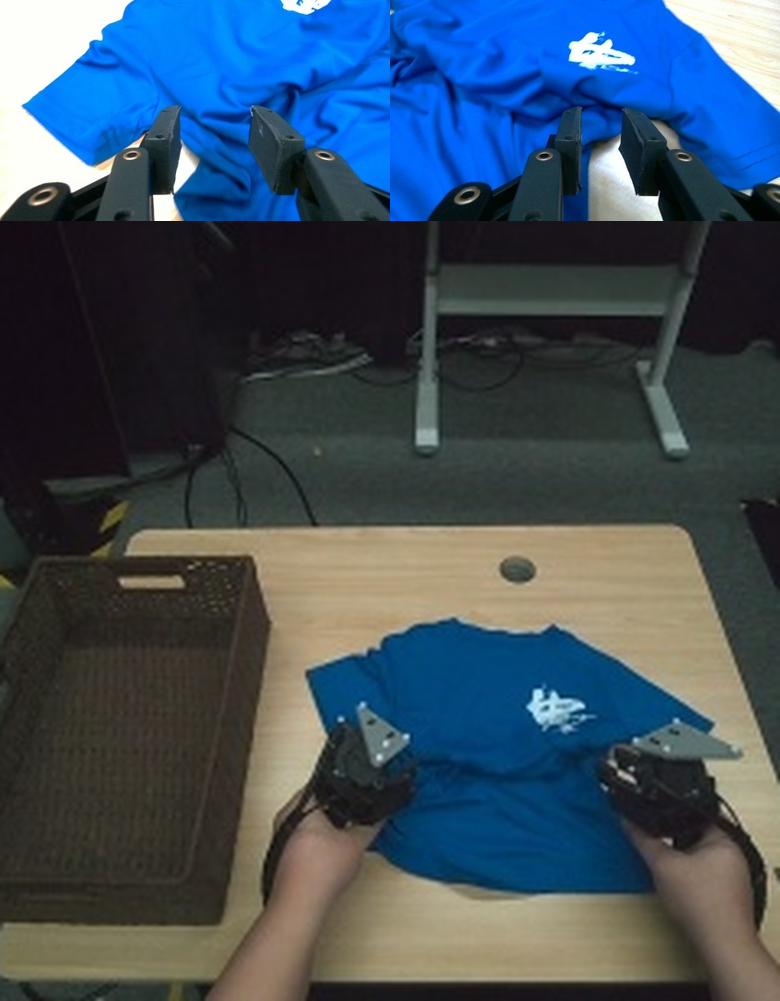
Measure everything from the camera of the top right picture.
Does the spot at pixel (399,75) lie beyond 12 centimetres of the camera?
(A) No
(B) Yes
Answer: (B) Yes
